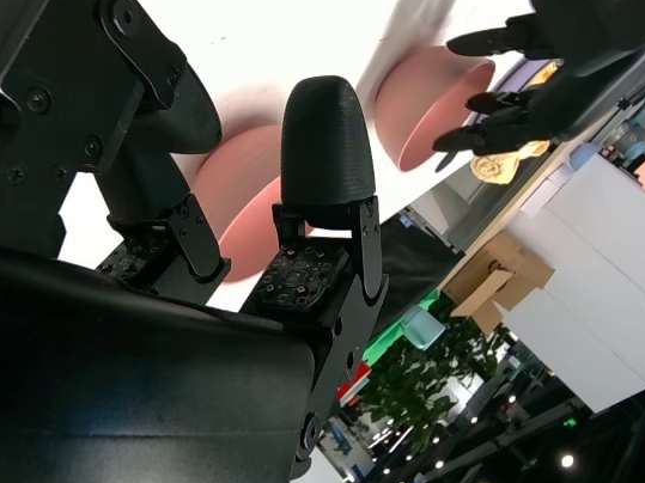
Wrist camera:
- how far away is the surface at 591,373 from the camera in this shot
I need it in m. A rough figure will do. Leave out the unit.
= 2.2
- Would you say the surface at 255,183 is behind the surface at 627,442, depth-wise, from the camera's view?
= No.
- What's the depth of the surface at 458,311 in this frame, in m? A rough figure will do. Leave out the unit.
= 2.2
